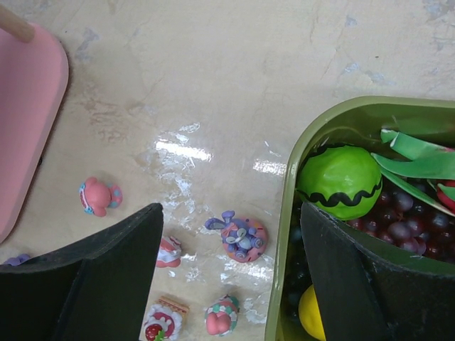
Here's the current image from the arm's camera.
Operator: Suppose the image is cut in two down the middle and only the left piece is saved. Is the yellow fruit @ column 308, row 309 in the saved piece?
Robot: No
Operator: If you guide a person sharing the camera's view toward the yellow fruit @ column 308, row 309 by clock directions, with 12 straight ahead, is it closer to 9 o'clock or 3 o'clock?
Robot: 3 o'clock
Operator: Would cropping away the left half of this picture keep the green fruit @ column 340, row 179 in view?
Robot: Yes
